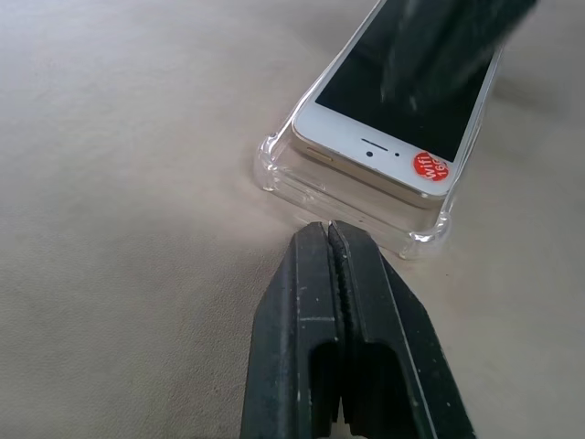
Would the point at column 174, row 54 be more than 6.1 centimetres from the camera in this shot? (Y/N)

Y

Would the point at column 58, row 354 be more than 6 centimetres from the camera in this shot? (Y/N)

Y

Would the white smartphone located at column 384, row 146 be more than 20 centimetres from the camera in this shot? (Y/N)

N

